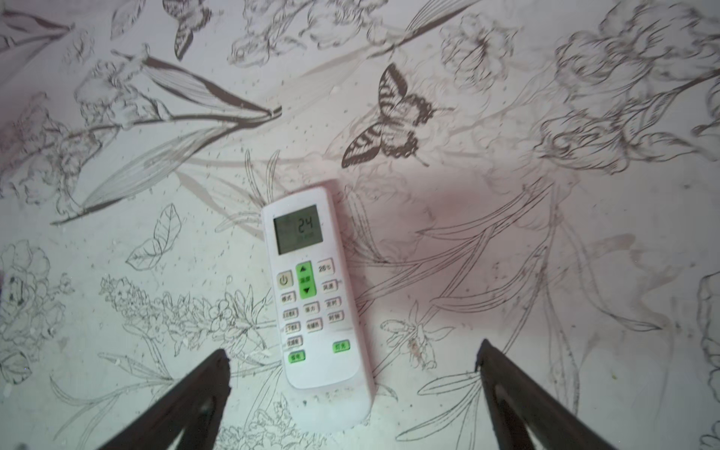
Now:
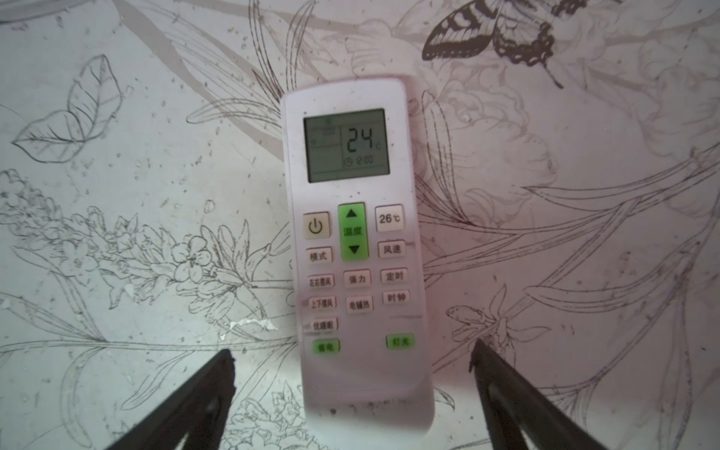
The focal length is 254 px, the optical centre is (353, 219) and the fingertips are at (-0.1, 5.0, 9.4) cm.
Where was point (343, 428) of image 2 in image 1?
[312, 415]
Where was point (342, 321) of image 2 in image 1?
[304, 338]
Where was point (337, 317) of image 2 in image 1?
[301, 335]
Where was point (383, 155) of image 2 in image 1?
[318, 231]
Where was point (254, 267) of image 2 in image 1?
[257, 314]
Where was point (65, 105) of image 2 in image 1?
[152, 235]
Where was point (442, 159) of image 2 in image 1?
[362, 224]
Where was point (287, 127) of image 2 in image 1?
[265, 226]
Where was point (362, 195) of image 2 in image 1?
[309, 256]
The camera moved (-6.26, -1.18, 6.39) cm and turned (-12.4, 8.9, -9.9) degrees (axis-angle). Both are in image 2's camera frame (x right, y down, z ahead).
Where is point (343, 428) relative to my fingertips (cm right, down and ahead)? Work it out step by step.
Same point in image 1: (312, 415)
Lens distortion: small
Corrected for the turn = (312, 415) rotated by (12.4, -8.9, 9.9) degrees = (252, 333)
Shift in y = 333 − 428 = -95 px
Pixels from centre = 333 − 219 = 114 px
Depth = (focal length × move down − pixels from centre × move ahead) / shift = (254 × (-1.18) − 114 × 6.39) / (-95) = (-299.72 − 728.46) / (-95) = -1028.18 / (-95) = 10.8 cm
Right of the camera ≈ -0.4 cm
Down from the camera ≈ 8.4 cm
Offset = (right, down, depth) − fingertips = (-0.4, 8.4, 10.8) − (-0.1, 5.0, 9.4) = (-0.3, 3.4, 1.4) cm
Is that point where the fingertips would close? no
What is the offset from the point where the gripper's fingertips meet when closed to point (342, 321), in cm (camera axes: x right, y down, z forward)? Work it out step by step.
Same point in image 1: (304, 338)
Lens distortion: small
Corrected for the turn = (304, 338) rotated by (12.4, -8.9, 9.9) degrees = (252, 267)
Shift in x = 252 − 342 = -90 px
Pixels from centre = 252 − 353 = -101 px
Depth = (focal length × move right − pixels from centre × move ahead) / shift = (254 × (-6.26) − (-101) × 6.39) / (-90) = (-1590.04 − (-645.39)) / (-90) = -944.65 / (-90) = 10.5 cm
Right of the camera ≈ -0.5 cm
Down from the camera ≈ 4.0 cm
Offset = (right, down, depth) − fingertips = (-0.5, 4.0, 10.5) − (-0.1, 5.0, 9.4) = (-0.4, -1.0, 1.1) cm
Is that point where the fingertips would close? maybe
